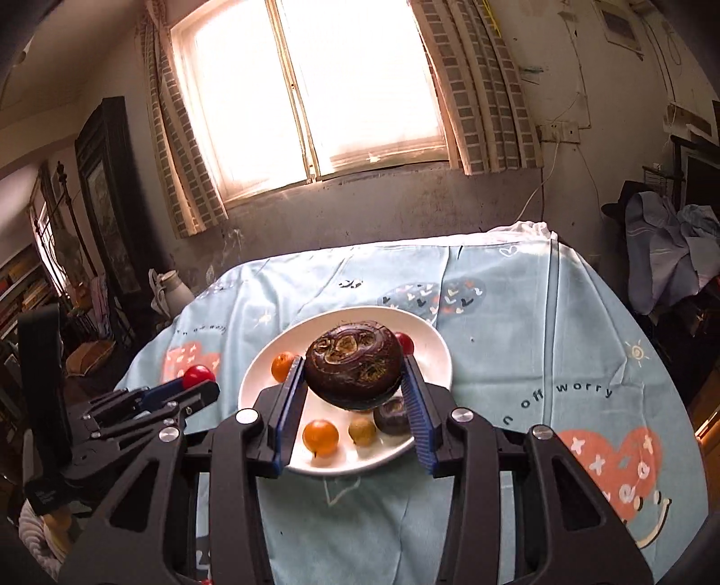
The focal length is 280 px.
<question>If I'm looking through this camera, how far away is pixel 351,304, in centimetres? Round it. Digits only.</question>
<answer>47</answer>
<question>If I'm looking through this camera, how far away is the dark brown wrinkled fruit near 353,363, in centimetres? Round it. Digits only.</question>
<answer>11</answer>
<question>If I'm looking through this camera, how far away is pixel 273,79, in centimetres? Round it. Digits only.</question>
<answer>87</answer>
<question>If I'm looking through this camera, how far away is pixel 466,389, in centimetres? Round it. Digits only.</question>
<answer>27</answer>
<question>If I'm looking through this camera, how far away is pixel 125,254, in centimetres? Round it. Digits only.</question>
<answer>123</answer>
